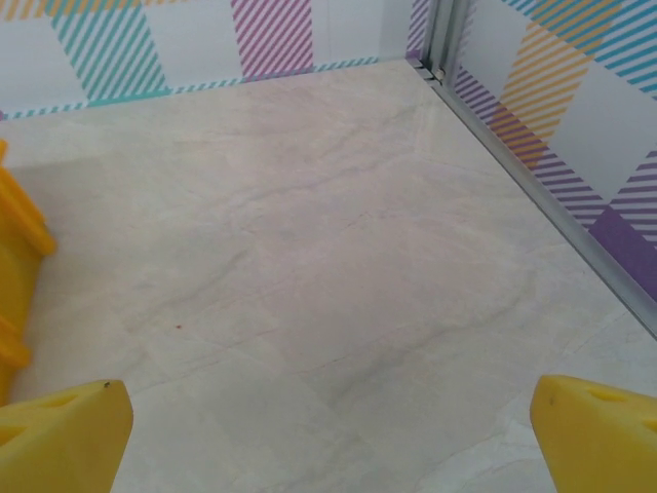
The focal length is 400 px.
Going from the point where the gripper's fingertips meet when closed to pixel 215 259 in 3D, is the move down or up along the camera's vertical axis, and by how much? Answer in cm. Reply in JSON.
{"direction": "up", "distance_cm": 2.7}

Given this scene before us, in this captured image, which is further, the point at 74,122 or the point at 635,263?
the point at 74,122

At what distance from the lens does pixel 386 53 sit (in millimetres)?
516

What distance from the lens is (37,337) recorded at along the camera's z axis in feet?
0.84

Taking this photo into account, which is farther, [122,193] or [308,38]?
[308,38]

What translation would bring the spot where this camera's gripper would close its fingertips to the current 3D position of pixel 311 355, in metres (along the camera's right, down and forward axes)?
(-0.009, 0.031, 0.155)

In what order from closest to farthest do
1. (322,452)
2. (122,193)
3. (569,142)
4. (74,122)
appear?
(322,452) → (122,193) → (569,142) → (74,122)

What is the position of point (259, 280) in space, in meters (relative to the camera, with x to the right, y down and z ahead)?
(-0.045, 0.023, 0.283)

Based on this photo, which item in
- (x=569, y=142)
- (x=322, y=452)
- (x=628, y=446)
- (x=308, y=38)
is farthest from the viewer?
(x=308, y=38)

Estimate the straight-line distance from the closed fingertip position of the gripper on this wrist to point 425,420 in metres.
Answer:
0.15

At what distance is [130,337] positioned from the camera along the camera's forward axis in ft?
0.84

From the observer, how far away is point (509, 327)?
0.855 ft

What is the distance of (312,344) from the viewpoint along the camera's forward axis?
253 mm

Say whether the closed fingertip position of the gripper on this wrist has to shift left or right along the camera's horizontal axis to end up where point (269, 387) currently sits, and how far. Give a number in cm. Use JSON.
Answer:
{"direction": "left", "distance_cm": 3.3}

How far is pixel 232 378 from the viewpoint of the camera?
0.24 meters

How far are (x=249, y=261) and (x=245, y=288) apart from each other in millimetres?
23

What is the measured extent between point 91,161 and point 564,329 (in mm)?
406

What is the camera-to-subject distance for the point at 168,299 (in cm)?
27.4

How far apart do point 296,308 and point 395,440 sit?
0.329 feet

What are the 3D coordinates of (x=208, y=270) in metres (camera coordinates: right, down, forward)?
(-0.082, 0.016, 0.289)

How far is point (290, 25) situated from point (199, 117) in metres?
0.15

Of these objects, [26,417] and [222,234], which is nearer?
[26,417]

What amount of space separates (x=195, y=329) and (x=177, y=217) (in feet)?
0.35

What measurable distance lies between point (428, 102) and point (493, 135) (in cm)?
7.9

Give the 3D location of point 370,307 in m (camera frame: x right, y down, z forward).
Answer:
(0.031, 0.040, 0.270)

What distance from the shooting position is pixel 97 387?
0.08 m

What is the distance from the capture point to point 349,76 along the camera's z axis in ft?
1.53
